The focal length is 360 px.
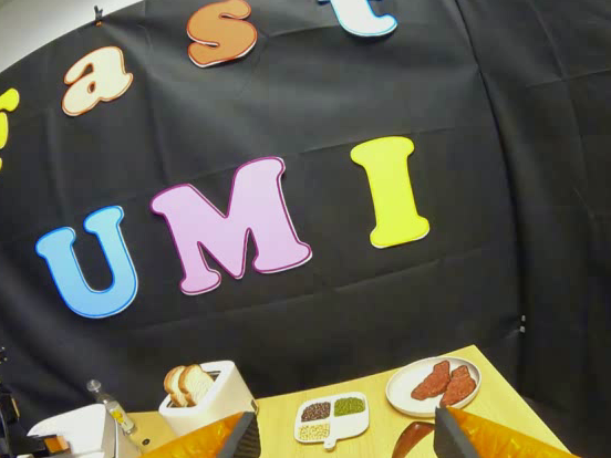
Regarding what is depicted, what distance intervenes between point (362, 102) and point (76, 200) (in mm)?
839

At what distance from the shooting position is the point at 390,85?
0.877m

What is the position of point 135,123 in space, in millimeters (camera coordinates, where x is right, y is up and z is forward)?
(-467, 333, 854)

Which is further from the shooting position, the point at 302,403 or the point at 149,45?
the point at 149,45

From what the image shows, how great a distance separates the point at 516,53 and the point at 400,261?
760 millimetres

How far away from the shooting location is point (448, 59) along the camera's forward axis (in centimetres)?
88.3

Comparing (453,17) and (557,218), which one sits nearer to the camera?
(557,218)

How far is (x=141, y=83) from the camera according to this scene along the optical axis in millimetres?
846

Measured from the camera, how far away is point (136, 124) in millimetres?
855

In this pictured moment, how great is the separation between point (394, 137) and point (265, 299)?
0.583 meters

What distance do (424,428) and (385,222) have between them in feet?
2.028

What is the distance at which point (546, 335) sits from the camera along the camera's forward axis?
82.8 centimetres

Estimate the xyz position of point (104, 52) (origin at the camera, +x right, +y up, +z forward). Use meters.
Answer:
(-0.628, 0.624, 0.829)

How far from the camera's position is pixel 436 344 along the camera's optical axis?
3.004ft

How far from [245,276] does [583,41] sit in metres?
1.096

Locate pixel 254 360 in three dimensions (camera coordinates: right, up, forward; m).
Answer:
(-0.148, -0.403, 0.907)

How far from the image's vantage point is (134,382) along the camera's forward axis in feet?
2.936

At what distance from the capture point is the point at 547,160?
0.763 meters

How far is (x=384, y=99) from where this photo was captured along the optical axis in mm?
878

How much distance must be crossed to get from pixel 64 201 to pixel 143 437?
0.764m
